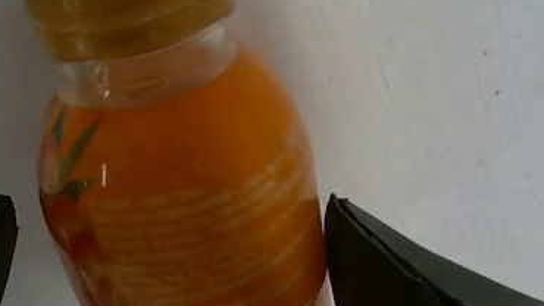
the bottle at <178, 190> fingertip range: 4.5 centimetres.
